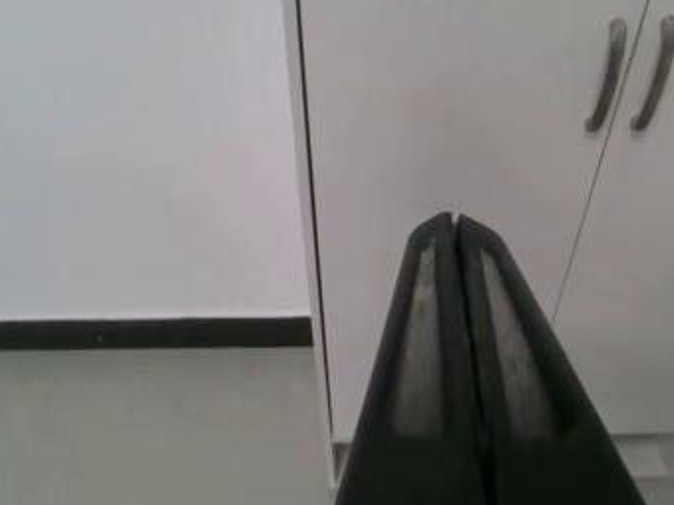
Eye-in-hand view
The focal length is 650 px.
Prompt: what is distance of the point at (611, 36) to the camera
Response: Depth: 45.9 cm.

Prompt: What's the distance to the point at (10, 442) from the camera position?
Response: About 103.1 cm from the camera.

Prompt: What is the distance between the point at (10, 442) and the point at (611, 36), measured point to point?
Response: approx 99.5 cm

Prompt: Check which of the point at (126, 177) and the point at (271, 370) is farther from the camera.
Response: The point at (271, 370) is further away.

